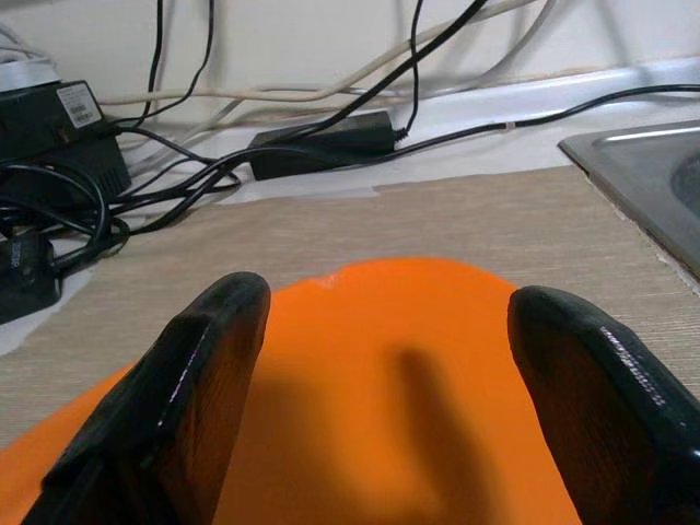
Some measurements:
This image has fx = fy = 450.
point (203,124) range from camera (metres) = 0.462
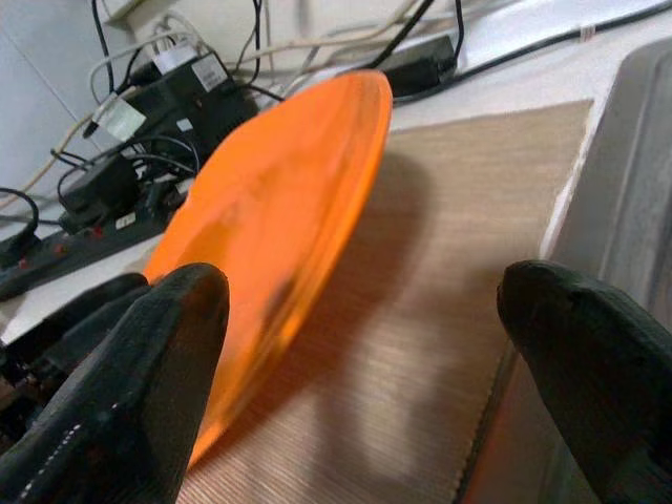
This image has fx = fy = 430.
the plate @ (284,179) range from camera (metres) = 0.230
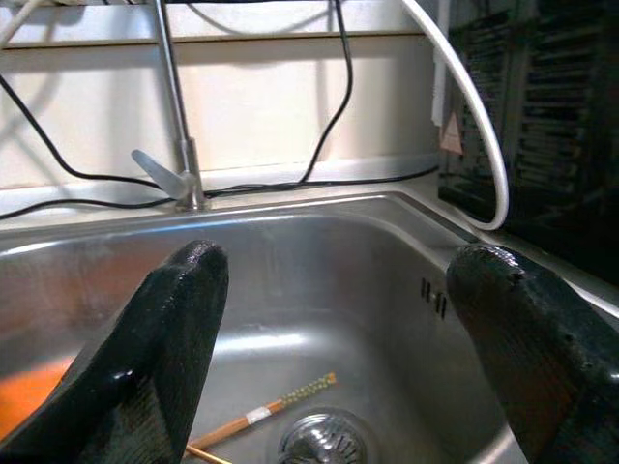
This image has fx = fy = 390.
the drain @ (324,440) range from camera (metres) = 0.393
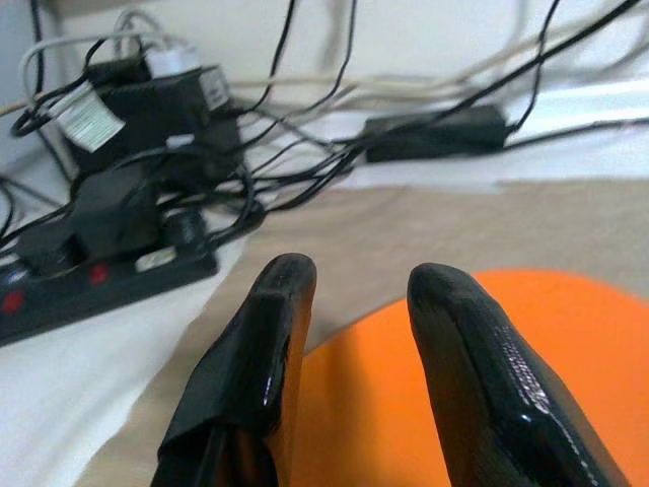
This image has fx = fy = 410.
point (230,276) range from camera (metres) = 0.299
